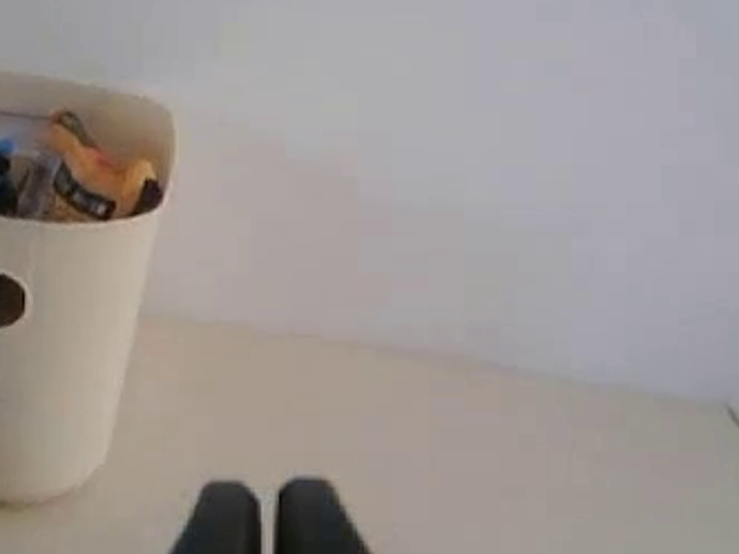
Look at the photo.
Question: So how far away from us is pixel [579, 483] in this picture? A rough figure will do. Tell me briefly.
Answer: Roughly 623 mm from the viewpoint.

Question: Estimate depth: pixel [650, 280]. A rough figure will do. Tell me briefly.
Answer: The camera is 713 mm from pixel [650, 280].

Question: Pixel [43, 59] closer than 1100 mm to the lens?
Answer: yes

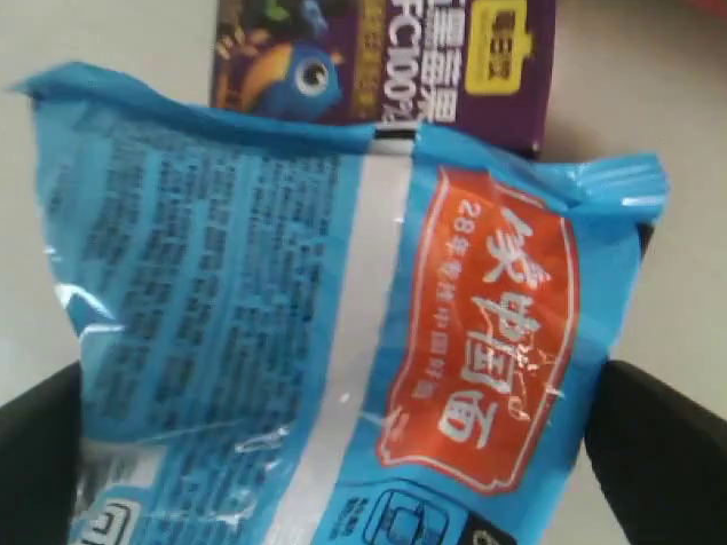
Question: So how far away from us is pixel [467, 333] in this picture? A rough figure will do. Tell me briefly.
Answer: Roughly 106 mm from the viewpoint.

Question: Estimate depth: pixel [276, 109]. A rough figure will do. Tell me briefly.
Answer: The camera is 153 mm from pixel [276, 109].

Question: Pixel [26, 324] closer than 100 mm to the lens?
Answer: no

